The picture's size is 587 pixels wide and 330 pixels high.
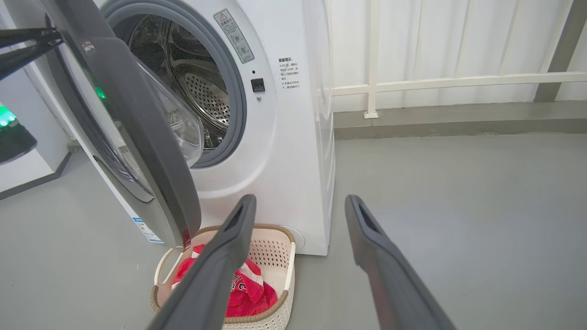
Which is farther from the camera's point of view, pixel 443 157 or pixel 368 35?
pixel 368 35

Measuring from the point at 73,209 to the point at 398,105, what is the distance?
189.6 cm

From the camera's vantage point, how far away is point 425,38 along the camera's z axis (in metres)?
1.117

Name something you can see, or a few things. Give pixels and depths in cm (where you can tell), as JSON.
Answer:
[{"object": "white railing", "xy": [435, 82], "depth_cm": 117.7}, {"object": "basket", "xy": [271, 304]}, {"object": "drum", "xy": [202, 91], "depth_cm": 83.9}]

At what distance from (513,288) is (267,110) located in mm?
695

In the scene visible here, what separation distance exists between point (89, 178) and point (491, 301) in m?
2.000

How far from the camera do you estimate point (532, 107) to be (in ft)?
3.740

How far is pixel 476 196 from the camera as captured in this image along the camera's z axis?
0.771m

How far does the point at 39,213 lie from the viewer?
1.142 m

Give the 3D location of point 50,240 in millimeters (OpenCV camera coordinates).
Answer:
(-1042, 248, 931)

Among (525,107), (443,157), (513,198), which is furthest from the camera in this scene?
(525,107)

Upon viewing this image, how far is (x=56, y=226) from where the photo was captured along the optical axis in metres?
1.017

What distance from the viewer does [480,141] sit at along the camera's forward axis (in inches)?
42.20

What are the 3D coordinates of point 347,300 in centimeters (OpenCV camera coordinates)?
(13.7, 28.8, 54.8)

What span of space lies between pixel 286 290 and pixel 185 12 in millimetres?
523

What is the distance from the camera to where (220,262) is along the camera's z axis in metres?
0.074

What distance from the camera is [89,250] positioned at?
0.841 m

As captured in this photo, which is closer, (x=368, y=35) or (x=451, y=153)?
(x=451, y=153)
